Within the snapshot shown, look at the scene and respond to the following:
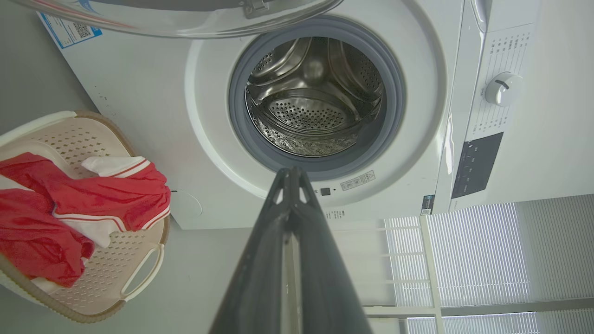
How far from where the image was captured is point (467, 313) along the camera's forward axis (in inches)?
56.86

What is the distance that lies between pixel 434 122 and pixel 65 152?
70.1cm

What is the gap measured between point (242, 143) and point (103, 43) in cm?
31.4

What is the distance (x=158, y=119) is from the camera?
0.482 meters

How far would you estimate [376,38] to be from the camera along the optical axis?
1.240ft

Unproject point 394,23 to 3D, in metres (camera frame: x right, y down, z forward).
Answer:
(0.162, -0.222, 0.361)

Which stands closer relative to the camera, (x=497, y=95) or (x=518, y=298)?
(x=497, y=95)

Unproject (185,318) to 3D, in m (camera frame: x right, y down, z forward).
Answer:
(-0.347, 0.506, 0.704)

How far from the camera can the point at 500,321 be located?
1.360 m

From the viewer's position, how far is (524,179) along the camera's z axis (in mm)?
523

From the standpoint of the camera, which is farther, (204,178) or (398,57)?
(204,178)

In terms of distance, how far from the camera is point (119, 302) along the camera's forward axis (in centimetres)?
35.9

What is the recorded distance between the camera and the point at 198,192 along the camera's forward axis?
0.598 meters

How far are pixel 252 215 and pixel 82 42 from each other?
0.519 metres

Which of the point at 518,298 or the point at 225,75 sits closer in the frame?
the point at 225,75

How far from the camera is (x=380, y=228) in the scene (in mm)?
1702

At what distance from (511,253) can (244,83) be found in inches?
78.55

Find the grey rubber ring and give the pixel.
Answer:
[320,164]
